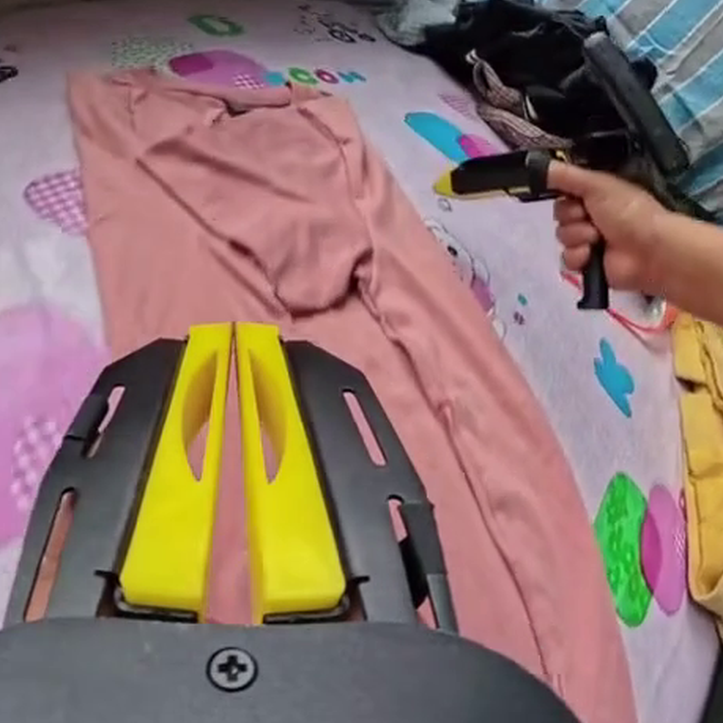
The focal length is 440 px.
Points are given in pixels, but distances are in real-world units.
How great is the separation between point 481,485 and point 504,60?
645 mm

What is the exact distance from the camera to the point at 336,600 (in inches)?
2.60

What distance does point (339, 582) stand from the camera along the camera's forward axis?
6.7 cm

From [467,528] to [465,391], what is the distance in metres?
0.094

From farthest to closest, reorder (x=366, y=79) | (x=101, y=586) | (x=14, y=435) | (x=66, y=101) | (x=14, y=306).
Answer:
(x=366, y=79) > (x=66, y=101) > (x=14, y=306) > (x=14, y=435) > (x=101, y=586)

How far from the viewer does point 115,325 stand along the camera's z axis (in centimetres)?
21.2

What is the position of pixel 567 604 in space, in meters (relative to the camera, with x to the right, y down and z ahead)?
(0.155, 0.165, 0.277)

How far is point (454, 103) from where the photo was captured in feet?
2.162

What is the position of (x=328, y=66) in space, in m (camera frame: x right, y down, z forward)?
(-0.021, -0.394, 0.521)

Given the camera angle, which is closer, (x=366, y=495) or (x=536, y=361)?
(x=366, y=495)

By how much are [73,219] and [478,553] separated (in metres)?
0.336

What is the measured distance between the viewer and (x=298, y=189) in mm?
329

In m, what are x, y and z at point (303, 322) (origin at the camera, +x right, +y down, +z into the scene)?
(-0.036, -0.025, 0.279)

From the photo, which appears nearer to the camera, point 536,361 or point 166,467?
point 166,467

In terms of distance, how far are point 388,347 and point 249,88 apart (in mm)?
319

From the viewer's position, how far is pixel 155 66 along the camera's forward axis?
360mm

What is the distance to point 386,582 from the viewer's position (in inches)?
2.70

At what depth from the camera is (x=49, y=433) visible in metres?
0.174

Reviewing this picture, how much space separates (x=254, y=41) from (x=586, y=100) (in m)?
0.469

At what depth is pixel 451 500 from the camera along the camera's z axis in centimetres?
27.3

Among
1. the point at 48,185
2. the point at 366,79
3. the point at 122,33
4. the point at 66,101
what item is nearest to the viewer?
the point at 48,185

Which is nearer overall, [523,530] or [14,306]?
[14,306]

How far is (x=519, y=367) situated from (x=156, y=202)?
0.978 ft
